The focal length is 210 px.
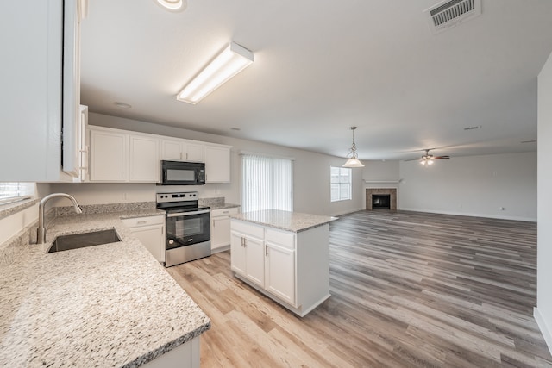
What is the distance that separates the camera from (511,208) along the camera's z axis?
7223 millimetres

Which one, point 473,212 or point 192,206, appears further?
point 473,212

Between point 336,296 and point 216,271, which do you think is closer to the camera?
point 336,296

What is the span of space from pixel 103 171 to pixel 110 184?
39 cm

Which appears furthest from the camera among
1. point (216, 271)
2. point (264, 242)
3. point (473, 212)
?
point (473, 212)

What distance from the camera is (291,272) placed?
85.0 inches

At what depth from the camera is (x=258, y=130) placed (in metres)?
4.09

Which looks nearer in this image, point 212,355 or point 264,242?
point 212,355

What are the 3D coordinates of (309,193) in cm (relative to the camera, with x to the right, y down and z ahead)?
(106, 30, 679)

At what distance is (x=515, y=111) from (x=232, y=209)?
4601 mm

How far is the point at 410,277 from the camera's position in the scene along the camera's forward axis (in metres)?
2.99

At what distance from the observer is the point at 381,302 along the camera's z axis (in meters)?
2.38

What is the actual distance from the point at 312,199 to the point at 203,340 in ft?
18.0

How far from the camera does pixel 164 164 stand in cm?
338

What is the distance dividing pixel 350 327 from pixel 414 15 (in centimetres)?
249

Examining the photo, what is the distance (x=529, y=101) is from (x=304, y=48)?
306 cm

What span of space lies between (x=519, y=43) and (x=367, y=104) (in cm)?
134

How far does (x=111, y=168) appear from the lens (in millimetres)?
3000

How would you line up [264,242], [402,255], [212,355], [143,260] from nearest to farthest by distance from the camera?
[143,260]
[212,355]
[264,242]
[402,255]

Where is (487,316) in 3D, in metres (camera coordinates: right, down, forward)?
(2.14, 1.34, 2.15)

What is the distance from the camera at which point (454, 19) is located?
1328mm

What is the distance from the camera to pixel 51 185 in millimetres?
2799

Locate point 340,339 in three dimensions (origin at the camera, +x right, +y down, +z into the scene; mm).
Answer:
(560, 1353, 1853)
